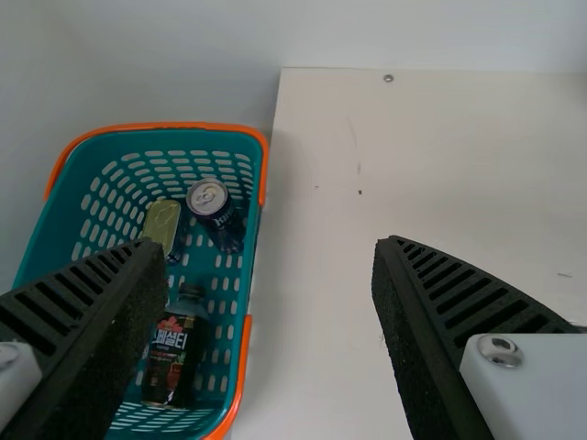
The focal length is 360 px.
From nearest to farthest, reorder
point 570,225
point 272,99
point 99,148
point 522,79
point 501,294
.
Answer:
point 501,294 < point 570,225 < point 99,148 < point 522,79 < point 272,99

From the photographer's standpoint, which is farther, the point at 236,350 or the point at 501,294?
the point at 236,350

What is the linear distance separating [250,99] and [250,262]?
1.215ft

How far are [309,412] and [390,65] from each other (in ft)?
1.609

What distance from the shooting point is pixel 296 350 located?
0.397m

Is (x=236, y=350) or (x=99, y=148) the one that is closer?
(x=236, y=350)

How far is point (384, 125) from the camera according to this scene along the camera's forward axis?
1.689 feet

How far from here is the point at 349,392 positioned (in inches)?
14.79

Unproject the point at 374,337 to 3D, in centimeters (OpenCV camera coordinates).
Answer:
(9.0, 13.7, 39.7)

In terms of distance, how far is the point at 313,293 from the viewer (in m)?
0.422

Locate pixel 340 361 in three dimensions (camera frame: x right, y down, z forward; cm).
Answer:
(5.2, 16.1, 38.9)

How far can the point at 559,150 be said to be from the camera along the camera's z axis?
0.477 meters

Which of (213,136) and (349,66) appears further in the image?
(349,66)

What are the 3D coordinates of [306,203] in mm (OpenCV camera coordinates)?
(17, -14, 472)

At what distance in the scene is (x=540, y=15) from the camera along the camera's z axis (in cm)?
45.9

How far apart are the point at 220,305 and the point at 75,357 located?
51.1 cm

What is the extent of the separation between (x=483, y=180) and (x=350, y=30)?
277 mm

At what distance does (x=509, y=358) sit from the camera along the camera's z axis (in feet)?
0.209

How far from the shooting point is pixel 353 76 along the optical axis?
55.7 centimetres

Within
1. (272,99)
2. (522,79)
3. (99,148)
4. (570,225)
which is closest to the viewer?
(570,225)

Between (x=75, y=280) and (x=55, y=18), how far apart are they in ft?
1.959

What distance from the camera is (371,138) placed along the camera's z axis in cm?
50.7

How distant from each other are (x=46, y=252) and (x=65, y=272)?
39.8cm
